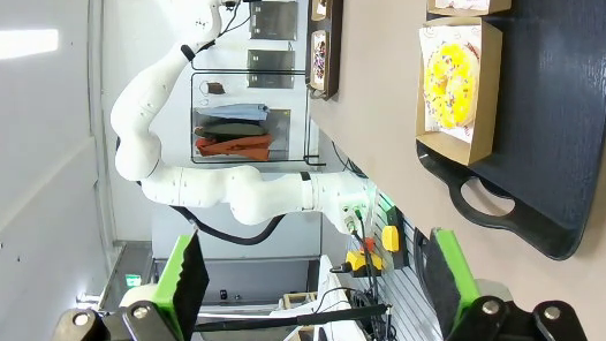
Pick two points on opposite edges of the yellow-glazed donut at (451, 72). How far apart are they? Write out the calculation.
Physical size ≈ 9.2 cm
Edges: (451, 43), (451, 128)
Apparent size = 128 - 43 = 85 px
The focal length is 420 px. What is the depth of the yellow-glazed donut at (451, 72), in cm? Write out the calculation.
Depth = focal length × physical size / apparent size = 420 × 9.2 / 85 = 45.5 cm
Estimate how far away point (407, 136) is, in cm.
62.4
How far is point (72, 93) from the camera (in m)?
3.275
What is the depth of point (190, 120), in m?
4.344
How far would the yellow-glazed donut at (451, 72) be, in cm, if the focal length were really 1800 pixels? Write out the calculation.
Depth = focal length × physical size / apparent size = 1800 × 9.2 / 85 = 194.8 cm
